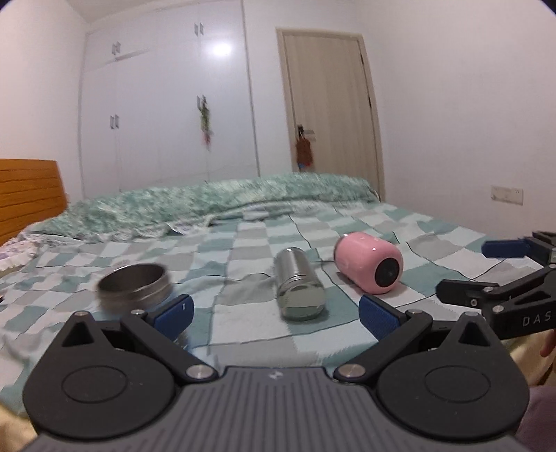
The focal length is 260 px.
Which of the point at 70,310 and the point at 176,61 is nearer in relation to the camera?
the point at 70,310

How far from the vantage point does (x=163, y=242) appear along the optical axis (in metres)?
0.838

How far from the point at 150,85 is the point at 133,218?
162.4 cm

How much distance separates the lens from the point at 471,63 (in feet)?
3.439

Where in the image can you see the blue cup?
(133, 286)

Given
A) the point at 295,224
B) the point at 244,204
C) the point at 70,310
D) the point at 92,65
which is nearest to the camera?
the point at 70,310

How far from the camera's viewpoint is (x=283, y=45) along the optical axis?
2014 mm

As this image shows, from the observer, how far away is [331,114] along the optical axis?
2.228 metres

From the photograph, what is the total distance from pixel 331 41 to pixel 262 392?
9.367ft

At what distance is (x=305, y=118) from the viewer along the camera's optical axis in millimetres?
2201

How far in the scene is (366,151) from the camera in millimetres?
2355

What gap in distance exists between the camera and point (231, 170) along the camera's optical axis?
219.4cm

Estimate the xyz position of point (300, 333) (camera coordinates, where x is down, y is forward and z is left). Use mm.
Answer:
(122, 296, -27)

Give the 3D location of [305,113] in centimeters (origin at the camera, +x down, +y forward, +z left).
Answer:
(-107.3, 219.4, -25.2)

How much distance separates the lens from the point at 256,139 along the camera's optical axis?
217.6cm

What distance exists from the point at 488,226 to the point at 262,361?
171.7 cm

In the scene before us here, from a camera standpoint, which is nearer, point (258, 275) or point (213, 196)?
point (258, 275)

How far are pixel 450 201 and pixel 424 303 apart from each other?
1716mm
